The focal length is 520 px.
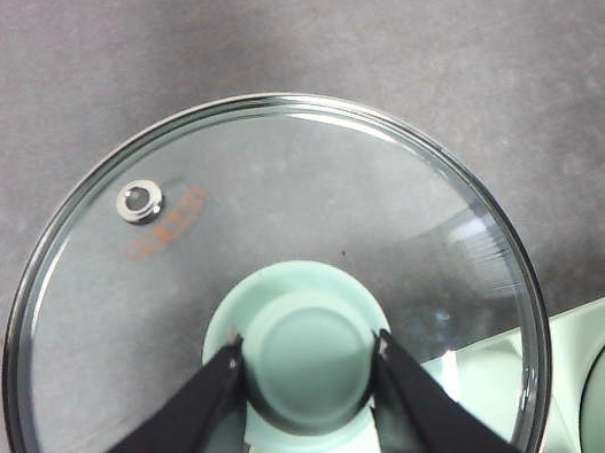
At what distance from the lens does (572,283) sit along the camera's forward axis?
38.3cm

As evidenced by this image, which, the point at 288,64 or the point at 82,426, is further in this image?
the point at 288,64

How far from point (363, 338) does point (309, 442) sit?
2.5 centimetres

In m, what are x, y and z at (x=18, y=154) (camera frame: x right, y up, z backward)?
(-0.200, 0.051, -0.372)

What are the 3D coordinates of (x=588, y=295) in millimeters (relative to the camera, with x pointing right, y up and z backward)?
(210, -51, -382)

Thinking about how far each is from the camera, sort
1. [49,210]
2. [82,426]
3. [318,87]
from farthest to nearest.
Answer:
[318,87]
[49,210]
[82,426]

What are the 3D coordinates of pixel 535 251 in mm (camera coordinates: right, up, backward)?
(173, -19, -387)

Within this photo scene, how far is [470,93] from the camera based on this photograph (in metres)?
0.411

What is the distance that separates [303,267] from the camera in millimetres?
124

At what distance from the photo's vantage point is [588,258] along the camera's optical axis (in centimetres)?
38.8

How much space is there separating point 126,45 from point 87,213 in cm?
29.6

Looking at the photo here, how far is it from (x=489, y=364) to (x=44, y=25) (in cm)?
38.5

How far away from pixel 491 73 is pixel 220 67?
215 millimetres

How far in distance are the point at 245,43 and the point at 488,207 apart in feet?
0.989

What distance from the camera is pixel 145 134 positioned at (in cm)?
14.8

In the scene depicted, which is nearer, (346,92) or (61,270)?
(61,270)

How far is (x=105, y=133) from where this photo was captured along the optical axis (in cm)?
38.1

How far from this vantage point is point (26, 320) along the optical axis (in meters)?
0.142

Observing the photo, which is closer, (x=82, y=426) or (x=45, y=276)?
(x=45, y=276)

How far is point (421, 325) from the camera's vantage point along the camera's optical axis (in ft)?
1.110

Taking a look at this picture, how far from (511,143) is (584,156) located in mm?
59

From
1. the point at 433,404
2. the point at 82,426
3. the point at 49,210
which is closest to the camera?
the point at 433,404

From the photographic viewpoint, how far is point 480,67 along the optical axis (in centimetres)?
41.7
